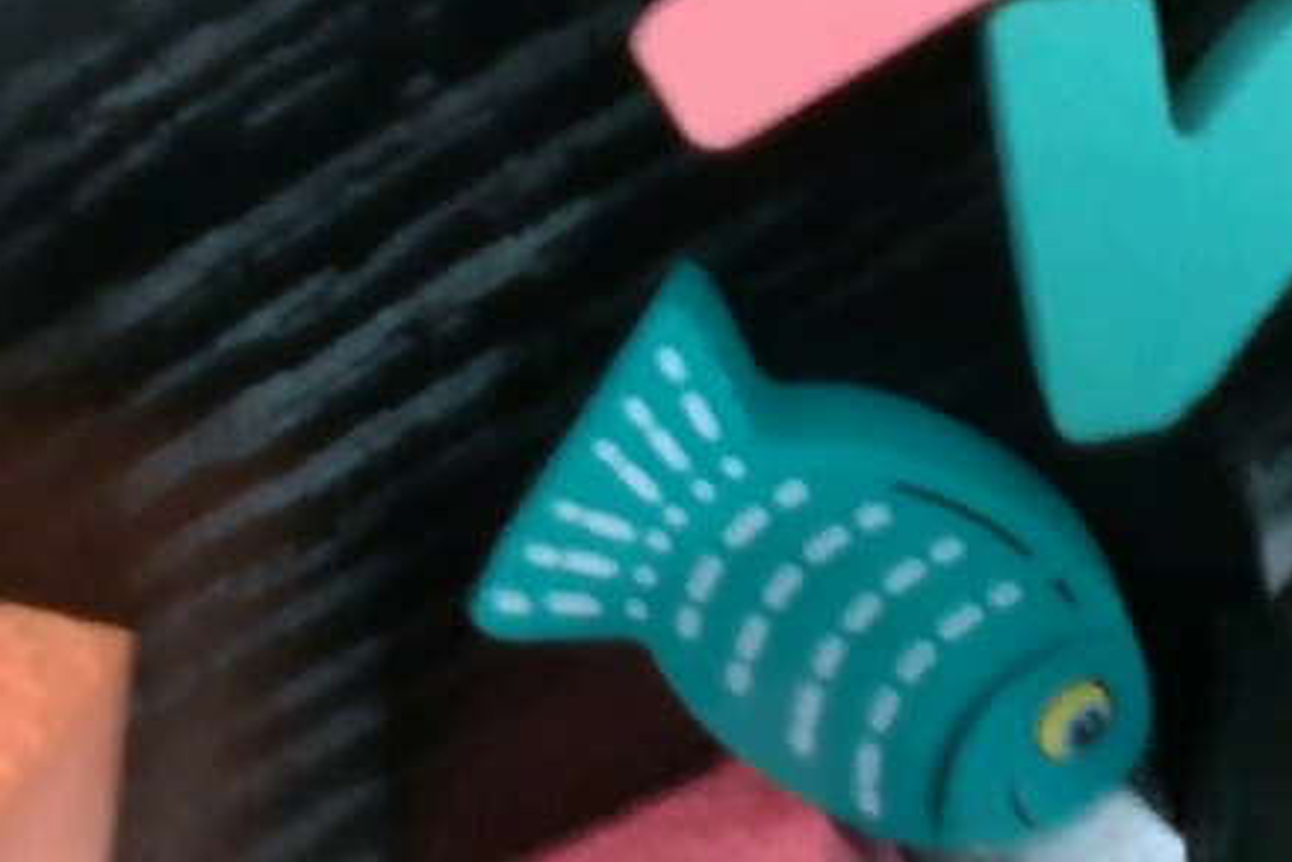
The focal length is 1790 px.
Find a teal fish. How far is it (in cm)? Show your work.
Pixel: (842, 609)
Opposite edges: (568, 437), (1133, 769)
Span in pixels = √((1133 - 568)² + (769 - 437)²) = 655 px
Physical span ≈ 3.9 cm
Distance = focal length · physical span / span in pixels = 1790 · 3.9 / 655 = 10.7 cm
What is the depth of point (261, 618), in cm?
11.5
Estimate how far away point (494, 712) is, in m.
0.12
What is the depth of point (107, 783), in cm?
11.4
